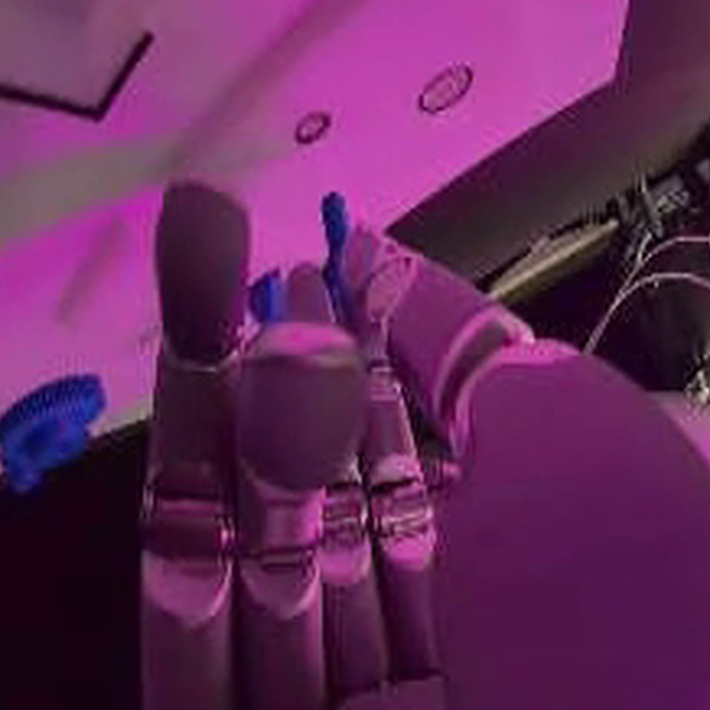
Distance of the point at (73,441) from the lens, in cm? Depth: 21.2 centimeters.
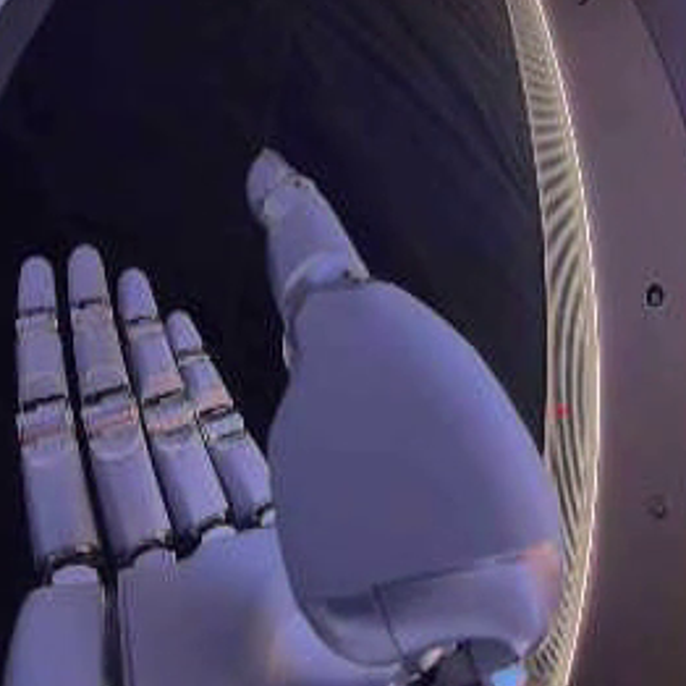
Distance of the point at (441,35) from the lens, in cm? Depth: 119.7 centimeters.
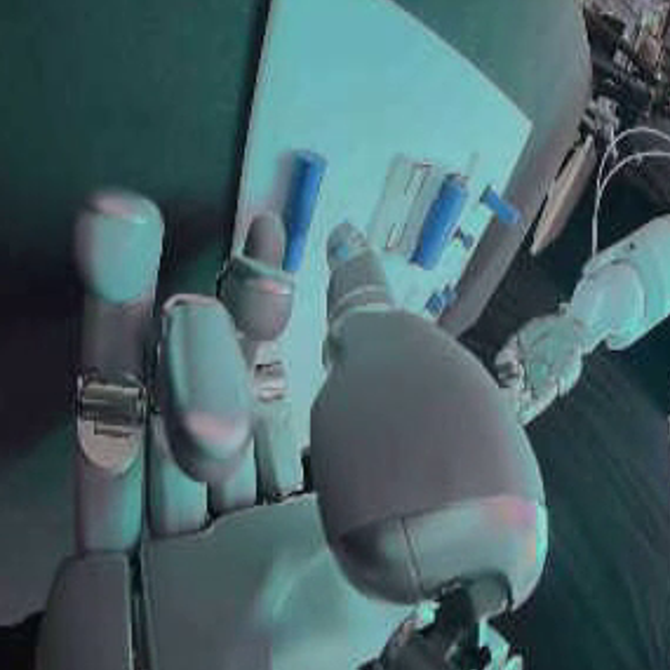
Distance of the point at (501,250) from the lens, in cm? Depth: 58.6 centimeters.
